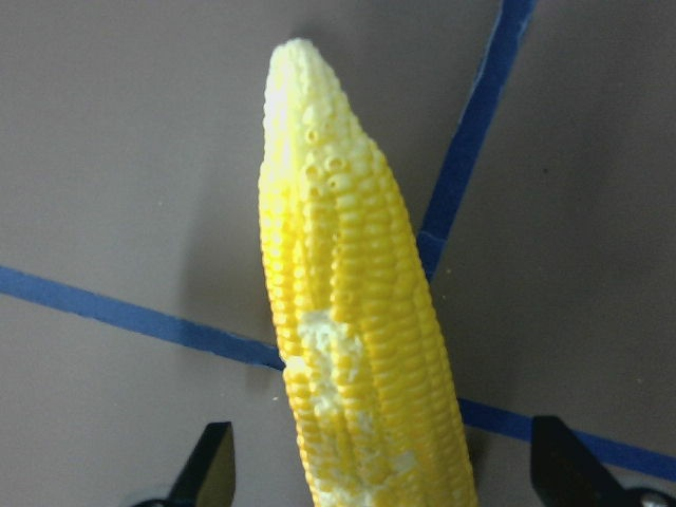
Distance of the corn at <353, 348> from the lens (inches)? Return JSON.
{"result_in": 5.2}
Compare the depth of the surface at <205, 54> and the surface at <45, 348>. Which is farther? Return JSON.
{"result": "surface at <45, 348>"}
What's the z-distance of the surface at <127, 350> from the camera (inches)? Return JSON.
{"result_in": 7.1}
